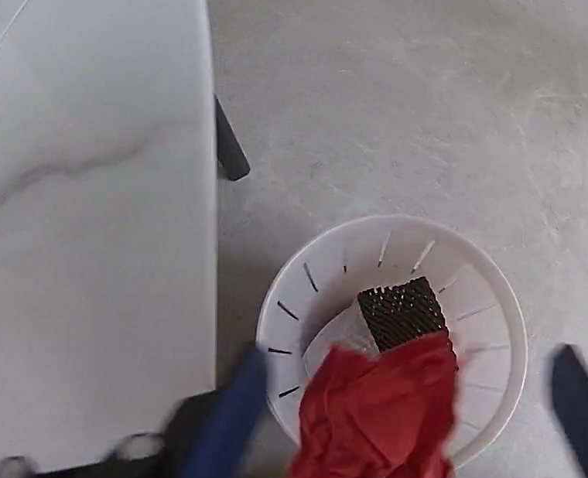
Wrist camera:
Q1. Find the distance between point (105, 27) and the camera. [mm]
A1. 257 millimeters

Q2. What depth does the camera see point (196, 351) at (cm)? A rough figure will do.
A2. 20 centimeters

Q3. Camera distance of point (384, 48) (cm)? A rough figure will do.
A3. 112 centimeters

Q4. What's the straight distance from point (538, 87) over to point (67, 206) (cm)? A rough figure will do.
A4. 119 centimeters

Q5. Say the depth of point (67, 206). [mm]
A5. 226 millimeters

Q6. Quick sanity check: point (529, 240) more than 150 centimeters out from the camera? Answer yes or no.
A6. No

